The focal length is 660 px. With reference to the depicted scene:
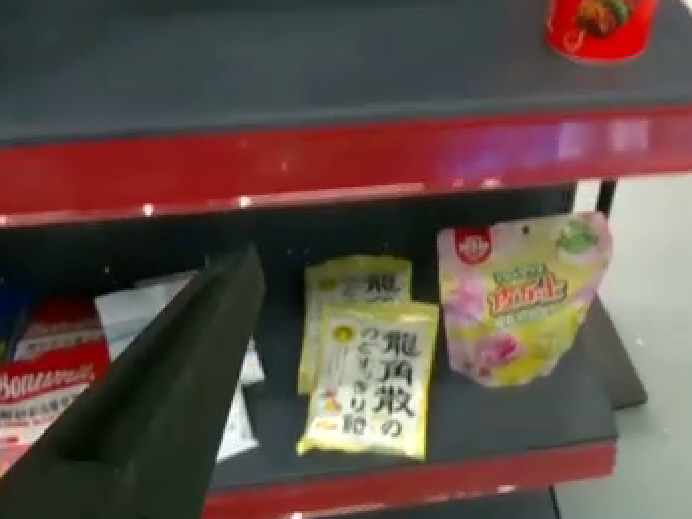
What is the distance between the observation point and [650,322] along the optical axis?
1.468 meters

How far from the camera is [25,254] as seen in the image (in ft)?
2.873

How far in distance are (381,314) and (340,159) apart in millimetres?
438

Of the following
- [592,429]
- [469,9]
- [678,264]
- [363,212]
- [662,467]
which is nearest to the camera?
[469,9]

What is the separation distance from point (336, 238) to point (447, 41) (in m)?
0.456

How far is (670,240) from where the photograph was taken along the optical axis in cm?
163.4

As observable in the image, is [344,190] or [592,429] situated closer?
[344,190]

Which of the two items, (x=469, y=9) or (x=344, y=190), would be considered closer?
(x=344, y=190)

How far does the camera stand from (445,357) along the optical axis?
30.72 inches

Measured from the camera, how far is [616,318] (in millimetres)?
1491

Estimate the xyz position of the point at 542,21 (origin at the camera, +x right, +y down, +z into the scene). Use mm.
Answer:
(133, -161, 442)

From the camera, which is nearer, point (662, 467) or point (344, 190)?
point (344, 190)

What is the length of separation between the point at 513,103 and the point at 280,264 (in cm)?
55.7

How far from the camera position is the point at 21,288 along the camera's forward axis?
894 mm

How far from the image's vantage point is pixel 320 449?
70.6 centimetres

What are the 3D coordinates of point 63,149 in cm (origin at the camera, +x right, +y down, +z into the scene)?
(-14.5, -5.7, 38.3)

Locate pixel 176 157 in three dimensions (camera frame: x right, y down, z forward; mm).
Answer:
(-89, -54, 382)

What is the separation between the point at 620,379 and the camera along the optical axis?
1.304m

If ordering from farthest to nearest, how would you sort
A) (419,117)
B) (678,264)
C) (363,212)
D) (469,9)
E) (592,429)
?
1. (678,264)
2. (363,212)
3. (592,429)
4. (469,9)
5. (419,117)

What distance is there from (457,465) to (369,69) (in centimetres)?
44.2

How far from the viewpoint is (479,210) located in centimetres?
83.7

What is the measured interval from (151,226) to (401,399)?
14.54 inches

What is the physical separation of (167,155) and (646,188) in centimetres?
167.5
